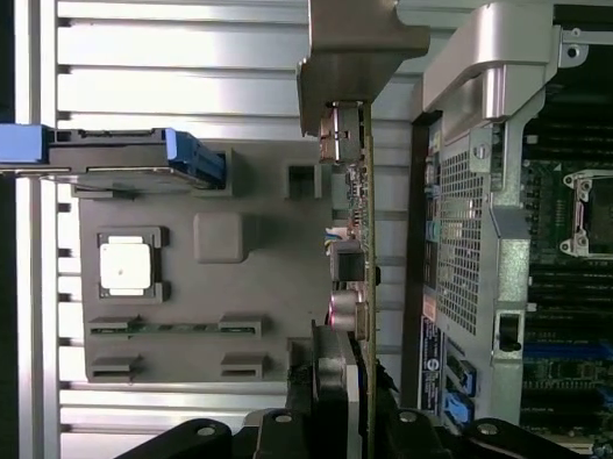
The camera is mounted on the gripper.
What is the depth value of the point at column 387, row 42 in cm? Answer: ~9.9 cm
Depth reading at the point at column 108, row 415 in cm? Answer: ~41.1 cm
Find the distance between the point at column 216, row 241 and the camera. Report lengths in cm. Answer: ~25.7 cm
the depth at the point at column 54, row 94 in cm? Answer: ~40.5 cm
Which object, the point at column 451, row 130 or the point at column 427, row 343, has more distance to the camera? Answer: the point at column 427, row 343
